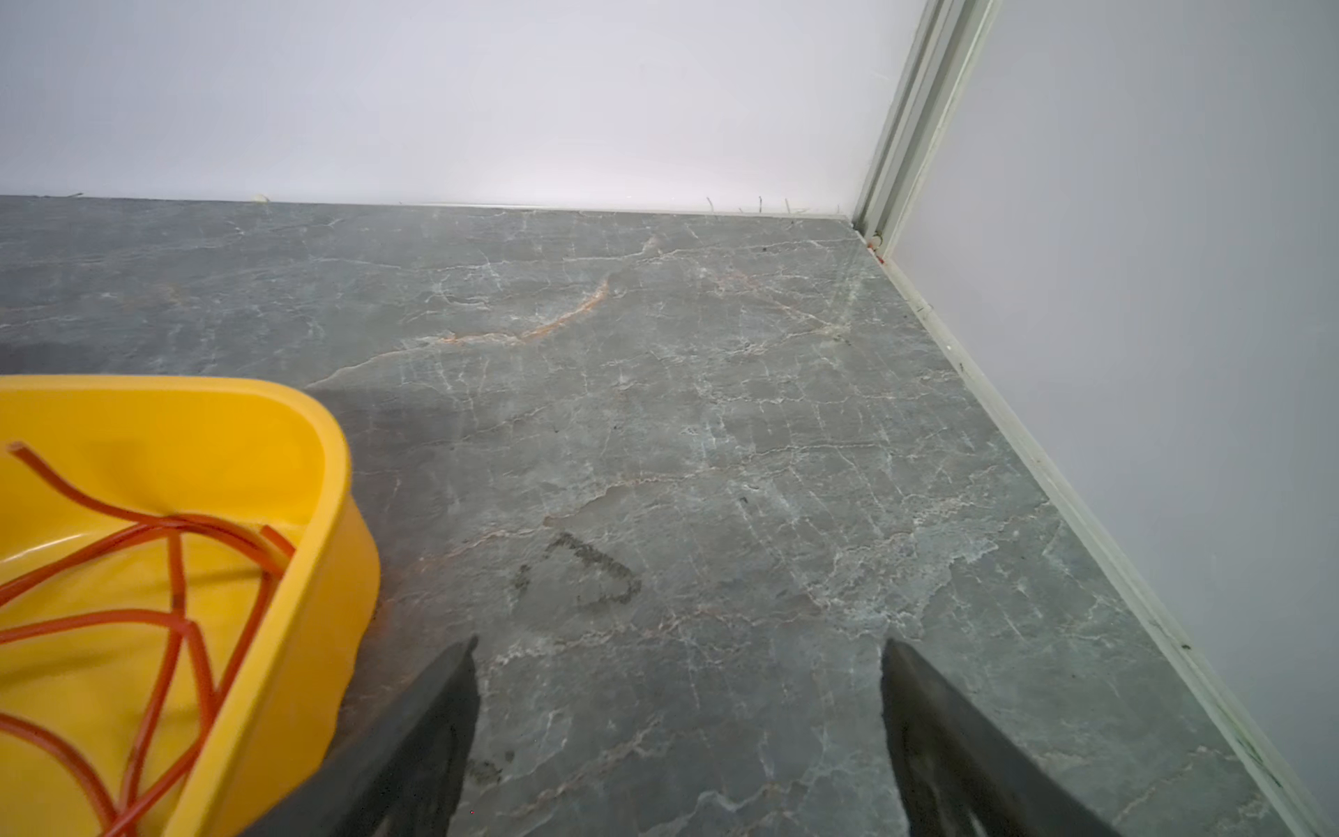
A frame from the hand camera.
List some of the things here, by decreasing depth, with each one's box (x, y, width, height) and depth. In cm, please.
red cable: [167, 514, 115, 62], 17.6 cm
red cable: [0, 608, 216, 126], 14.5 cm
red cable: [118, 531, 69, 278], 13.3 cm

